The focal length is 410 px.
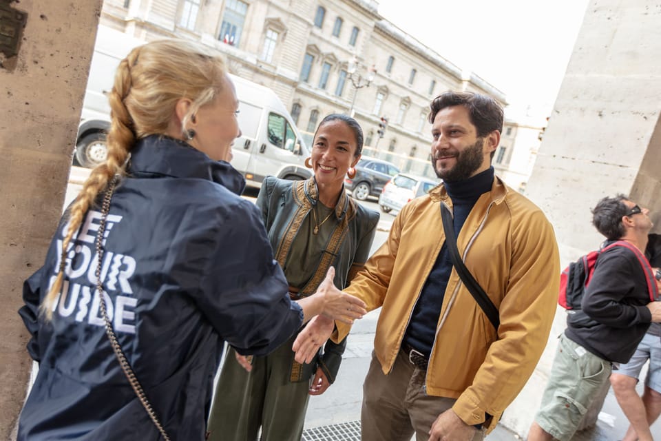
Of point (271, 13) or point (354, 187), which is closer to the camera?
point (354, 187)

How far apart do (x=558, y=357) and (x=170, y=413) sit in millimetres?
2821

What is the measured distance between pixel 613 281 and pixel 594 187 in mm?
928

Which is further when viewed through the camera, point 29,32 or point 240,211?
point 29,32

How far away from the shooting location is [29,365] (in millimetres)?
1754

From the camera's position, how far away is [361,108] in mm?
39219

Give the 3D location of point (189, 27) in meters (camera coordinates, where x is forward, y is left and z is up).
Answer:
(26.95, 9.28, 12.72)

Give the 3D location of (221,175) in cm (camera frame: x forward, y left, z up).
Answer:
(112, 30, 12)

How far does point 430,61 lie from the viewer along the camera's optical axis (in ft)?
143

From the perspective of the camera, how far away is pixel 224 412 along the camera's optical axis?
1.97 m

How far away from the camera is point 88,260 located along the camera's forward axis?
1016 millimetres

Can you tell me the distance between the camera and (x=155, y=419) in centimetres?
100

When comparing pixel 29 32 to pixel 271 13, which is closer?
pixel 29 32

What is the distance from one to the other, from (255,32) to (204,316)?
3186cm

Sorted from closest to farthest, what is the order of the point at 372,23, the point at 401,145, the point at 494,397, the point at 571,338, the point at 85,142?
the point at 494,397
the point at 571,338
the point at 85,142
the point at 372,23
the point at 401,145

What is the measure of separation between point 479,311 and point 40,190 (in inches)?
70.3

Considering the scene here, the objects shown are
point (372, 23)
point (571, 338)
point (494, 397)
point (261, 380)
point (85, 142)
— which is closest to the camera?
point (494, 397)

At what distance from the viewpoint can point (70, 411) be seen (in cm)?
95

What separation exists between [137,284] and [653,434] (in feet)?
15.7

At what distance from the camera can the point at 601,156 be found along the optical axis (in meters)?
3.09

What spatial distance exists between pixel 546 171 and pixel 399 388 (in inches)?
97.8

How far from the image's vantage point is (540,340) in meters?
1.49

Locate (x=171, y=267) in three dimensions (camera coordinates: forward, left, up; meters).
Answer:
(0.94, 0.37, -0.11)
